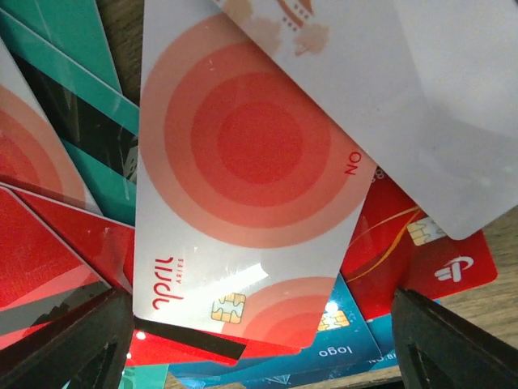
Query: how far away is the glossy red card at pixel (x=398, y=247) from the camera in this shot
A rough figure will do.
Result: Approximately 9 cm
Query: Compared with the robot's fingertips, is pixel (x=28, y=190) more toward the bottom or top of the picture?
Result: Top
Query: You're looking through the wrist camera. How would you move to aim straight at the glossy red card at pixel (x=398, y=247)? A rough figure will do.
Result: Right by 4 cm and up by 2 cm
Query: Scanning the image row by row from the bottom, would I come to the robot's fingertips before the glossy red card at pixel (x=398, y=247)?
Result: Yes
